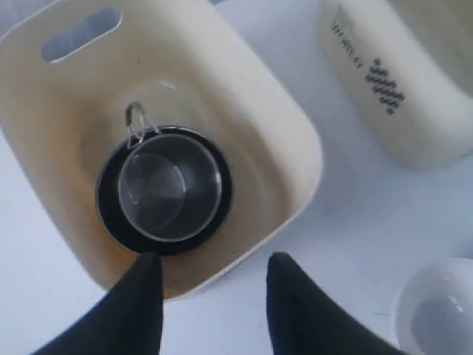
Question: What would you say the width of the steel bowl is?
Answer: roughly 12.4 cm

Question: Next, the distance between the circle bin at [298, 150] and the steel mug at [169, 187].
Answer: About 15.7 cm, straight-line.

